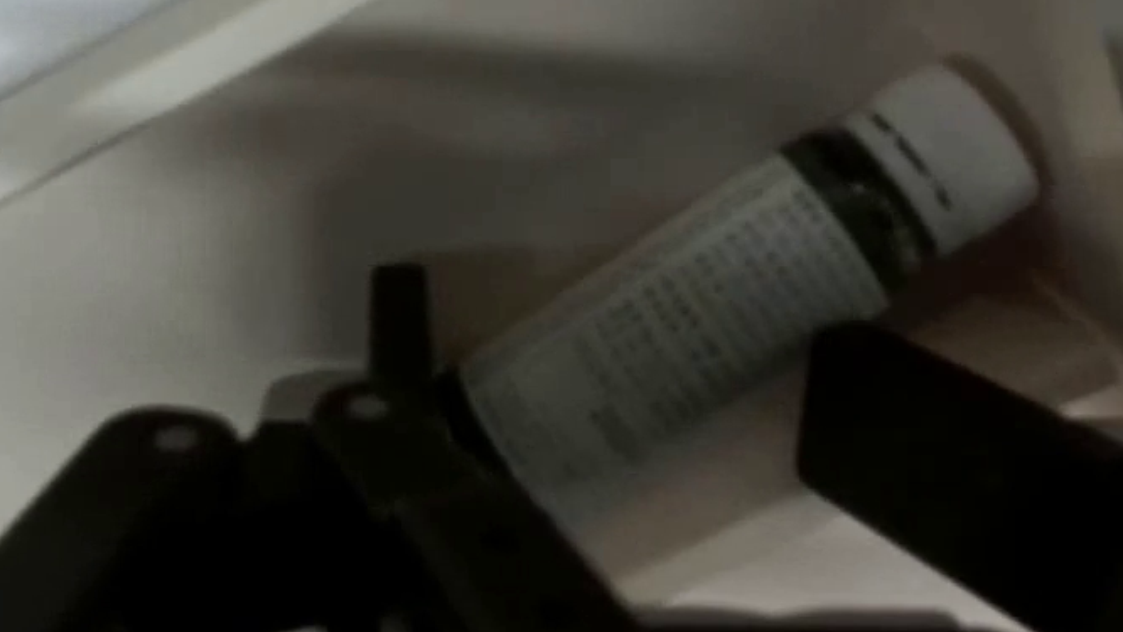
How far off is the small bottle at pixel x=788, y=255 from whoever took this picture?
Around 154 mm.
I'm about to grab the small bottle at pixel x=788, y=255. How wide is it?
Around 23 mm.
Estimate the actual length of the small bottle at pixel x=788, y=255.
Around 76 mm.
